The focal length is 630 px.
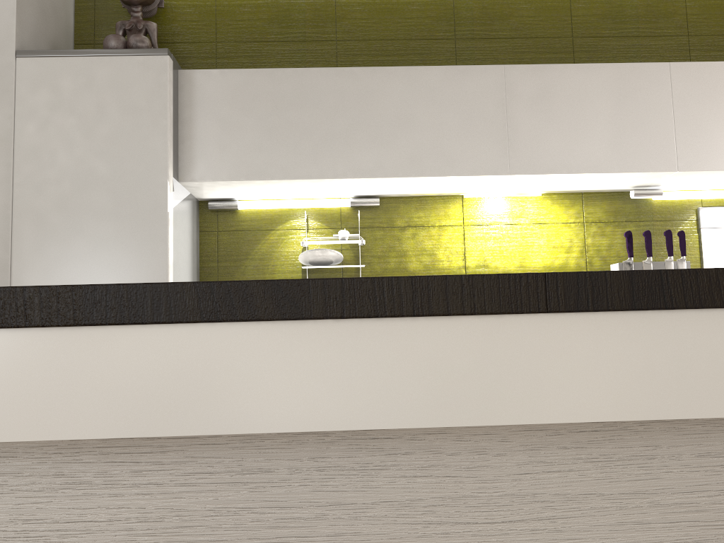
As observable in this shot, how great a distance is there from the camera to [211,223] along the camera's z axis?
2.64 meters

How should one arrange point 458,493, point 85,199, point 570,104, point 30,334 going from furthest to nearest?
point 570,104
point 85,199
point 458,493
point 30,334

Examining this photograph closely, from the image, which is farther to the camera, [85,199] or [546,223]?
[546,223]

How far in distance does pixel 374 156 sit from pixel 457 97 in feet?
1.28

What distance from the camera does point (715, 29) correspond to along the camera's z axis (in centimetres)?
279

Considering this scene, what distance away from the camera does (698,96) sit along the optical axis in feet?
7.91

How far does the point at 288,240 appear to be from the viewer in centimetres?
265

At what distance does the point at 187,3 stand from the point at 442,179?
139 cm

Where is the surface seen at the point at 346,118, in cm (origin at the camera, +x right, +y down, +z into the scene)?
(-6, -58, 236)

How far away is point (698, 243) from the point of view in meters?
2.70

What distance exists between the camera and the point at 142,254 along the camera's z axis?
2.16 metres

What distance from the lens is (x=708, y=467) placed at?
3.32ft

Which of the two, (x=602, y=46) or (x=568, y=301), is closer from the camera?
(x=568, y=301)

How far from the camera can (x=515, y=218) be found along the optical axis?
8.81 ft

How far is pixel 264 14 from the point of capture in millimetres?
2739

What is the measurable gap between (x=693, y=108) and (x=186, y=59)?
2075mm

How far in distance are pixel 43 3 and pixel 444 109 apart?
1607 millimetres

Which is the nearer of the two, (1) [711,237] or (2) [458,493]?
(2) [458,493]

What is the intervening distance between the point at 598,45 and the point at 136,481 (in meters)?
2.63

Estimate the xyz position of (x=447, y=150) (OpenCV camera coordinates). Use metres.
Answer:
(0.32, -0.46, 2.36)

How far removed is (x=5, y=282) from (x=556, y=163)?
2010mm

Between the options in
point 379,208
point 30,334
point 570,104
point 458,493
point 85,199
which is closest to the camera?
point 30,334

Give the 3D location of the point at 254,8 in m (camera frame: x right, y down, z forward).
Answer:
(-0.47, -1.15, 2.74)
